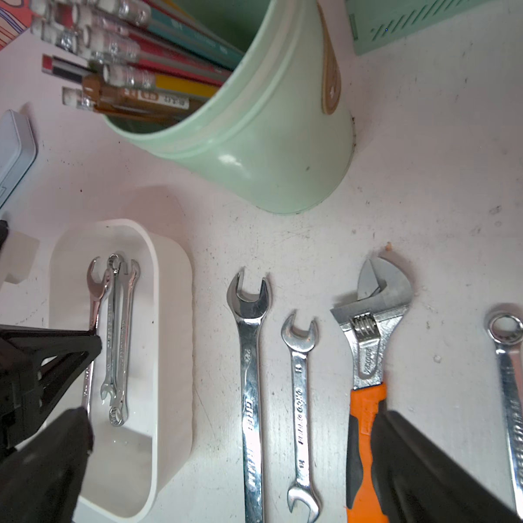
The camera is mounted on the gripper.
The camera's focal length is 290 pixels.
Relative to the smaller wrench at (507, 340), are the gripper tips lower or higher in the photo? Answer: lower
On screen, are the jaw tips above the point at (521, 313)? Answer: no
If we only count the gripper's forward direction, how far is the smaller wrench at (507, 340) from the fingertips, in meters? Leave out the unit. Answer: 0.080
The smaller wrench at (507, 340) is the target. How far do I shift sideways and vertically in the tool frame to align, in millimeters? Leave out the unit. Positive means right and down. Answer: 166, 33
